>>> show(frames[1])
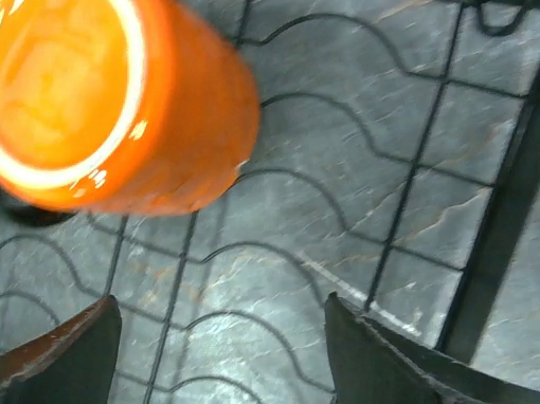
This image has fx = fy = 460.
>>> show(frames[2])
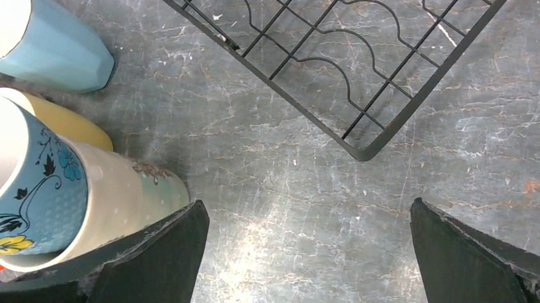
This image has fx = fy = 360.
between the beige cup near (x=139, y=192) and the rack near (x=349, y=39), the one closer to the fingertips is the beige cup.
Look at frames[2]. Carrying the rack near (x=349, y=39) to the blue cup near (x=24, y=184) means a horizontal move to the left in the frame.
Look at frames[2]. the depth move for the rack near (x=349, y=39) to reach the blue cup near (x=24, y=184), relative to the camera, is closer
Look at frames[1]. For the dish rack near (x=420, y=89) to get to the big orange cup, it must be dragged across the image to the left.
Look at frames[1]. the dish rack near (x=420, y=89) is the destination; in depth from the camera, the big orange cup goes farther
